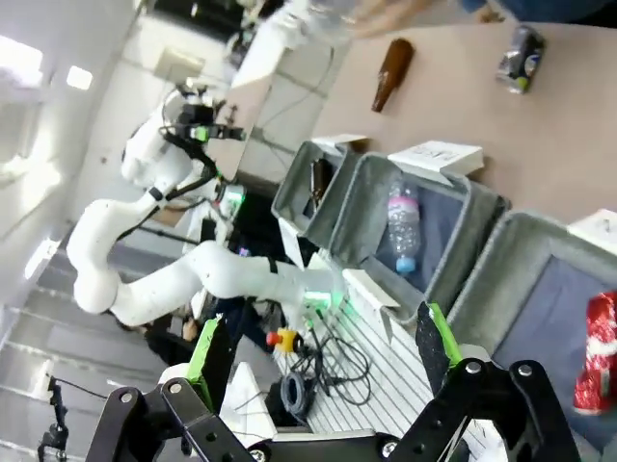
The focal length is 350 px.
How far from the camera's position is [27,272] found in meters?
3.090

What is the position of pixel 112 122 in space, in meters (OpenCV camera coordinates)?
(-2.946, -1.734, 4.552)

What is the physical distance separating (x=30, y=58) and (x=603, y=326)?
3.271m

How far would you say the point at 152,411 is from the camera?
0.092m

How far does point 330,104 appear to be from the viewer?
3.443 ft

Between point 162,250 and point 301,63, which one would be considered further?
point 162,250

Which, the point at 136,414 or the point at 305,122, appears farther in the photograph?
the point at 305,122

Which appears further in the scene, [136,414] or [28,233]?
[28,233]

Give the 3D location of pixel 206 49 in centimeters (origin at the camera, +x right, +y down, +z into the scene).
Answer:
(-154.5, -287.8, 470.8)

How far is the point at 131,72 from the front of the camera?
14.460ft

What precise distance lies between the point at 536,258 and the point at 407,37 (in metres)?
0.667

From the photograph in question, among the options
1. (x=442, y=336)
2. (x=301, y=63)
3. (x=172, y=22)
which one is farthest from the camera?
(x=172, y=22)

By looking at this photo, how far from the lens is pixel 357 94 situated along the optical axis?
0.926 m

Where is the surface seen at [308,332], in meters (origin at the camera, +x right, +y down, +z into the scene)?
(0.000, 0.286, 1.039)

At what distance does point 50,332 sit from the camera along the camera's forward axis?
2.747 meters

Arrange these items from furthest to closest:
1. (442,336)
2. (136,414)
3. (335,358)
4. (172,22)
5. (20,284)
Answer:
(172,22) → (20,284) → (335,358) → (442,336) → (136,414)

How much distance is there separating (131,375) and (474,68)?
11.877 ft

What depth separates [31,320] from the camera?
268.2cm

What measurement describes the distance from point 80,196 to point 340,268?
5491 millimetres

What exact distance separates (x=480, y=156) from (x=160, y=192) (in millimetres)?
760

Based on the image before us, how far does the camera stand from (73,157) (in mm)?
3969

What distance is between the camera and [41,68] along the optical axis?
2.125 m

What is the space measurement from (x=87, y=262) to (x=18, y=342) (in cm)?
282.1
